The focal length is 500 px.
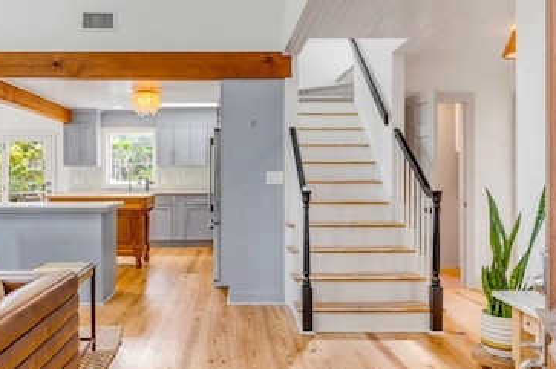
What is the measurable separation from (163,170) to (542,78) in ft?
21.9

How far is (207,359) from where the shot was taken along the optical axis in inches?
128

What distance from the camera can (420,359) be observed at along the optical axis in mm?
3403

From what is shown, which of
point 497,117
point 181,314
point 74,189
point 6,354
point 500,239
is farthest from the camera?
point 74,189

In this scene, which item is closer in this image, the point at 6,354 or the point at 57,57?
the point at 6,354

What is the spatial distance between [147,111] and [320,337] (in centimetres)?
367

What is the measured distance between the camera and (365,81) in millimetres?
5523

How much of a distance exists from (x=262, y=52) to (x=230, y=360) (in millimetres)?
2790

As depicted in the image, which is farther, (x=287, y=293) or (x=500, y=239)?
(x=287, y=293)

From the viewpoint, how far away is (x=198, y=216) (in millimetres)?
7989

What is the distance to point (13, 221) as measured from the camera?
448 cm

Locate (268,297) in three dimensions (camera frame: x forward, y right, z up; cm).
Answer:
(472, -10, -106)

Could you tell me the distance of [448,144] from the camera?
6469 millimetres

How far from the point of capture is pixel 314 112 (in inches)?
234

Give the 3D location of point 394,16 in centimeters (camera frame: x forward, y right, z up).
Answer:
(385, 85, 126)

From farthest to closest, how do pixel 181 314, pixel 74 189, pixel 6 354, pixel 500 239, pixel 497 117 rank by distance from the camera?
pixel 74 189
pixel 497 117
pixel 181 314
pixel 500 239
pixel 6 354

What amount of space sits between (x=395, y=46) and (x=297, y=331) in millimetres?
2794

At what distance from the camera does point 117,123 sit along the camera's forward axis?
8439 mm

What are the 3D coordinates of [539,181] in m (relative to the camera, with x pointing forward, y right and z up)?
(2.90, 1.41, 0.02)

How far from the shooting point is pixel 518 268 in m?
2.38

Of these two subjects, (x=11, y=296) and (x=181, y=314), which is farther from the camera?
(x=181, y=314)

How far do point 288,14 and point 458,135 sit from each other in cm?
238

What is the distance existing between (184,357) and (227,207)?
5.63 feet
